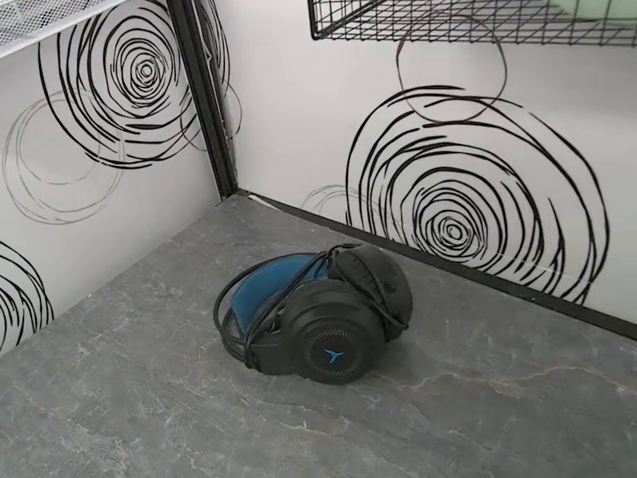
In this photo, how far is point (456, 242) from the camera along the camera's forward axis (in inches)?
26.03

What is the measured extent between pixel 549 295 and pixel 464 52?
27.1 centimetres

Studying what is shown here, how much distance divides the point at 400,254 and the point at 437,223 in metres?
0.059

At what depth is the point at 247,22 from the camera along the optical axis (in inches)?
28.08

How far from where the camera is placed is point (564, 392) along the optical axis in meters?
0.480

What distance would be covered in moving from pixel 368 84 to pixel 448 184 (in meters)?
0.155

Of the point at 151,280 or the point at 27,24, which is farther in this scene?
the point at 151,280

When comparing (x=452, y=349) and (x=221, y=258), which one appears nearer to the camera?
(x=452, y=349)

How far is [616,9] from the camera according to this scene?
274mm

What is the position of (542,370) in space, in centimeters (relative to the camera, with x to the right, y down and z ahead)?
(19.8, 11.7, 49.9)

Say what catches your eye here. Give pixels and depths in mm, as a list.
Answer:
- black headset [314,310]: 454 mm

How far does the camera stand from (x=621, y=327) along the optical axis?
0.556 metres

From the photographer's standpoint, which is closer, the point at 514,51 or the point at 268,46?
the point at 514,51

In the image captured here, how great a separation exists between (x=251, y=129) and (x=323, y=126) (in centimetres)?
16.9

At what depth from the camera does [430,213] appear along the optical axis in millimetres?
667

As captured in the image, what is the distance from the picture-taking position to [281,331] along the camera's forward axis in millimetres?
479

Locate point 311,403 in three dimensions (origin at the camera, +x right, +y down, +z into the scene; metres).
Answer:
(-0.012, 0.160, 0.486)

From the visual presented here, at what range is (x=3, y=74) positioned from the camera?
0.559 meters
